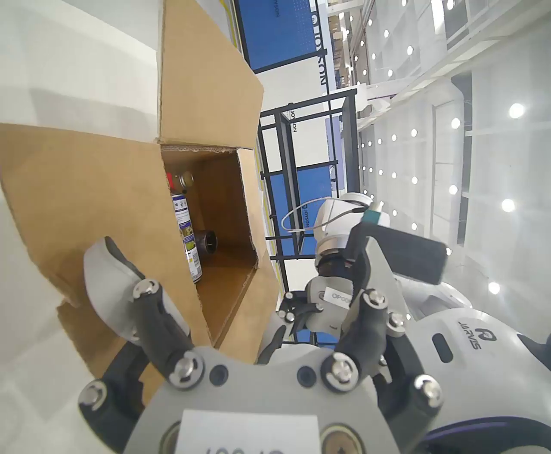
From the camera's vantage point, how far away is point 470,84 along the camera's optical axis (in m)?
3.689

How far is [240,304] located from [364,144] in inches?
271.19

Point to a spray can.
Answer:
(187, 232)

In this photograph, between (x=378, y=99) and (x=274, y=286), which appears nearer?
(x=274, y=286)

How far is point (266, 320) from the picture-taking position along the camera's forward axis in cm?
39.2

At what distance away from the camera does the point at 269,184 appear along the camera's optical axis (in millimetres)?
3272

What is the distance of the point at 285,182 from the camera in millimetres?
1058

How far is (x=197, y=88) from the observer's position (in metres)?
0.194

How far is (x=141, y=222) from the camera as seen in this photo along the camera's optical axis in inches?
5.79

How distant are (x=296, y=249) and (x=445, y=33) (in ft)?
18.207

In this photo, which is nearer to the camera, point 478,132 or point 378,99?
point 478,132

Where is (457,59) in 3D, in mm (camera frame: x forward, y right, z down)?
(3350, 3575, -3158)

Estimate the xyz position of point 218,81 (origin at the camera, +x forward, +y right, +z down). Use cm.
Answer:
(22.8, -5.1, -16.9)

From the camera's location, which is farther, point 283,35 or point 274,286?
point 283,35

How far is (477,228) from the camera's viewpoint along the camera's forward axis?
386.7 cm

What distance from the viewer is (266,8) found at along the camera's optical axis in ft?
8.204

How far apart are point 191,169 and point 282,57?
10.301ft

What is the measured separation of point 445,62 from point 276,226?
14.633ft
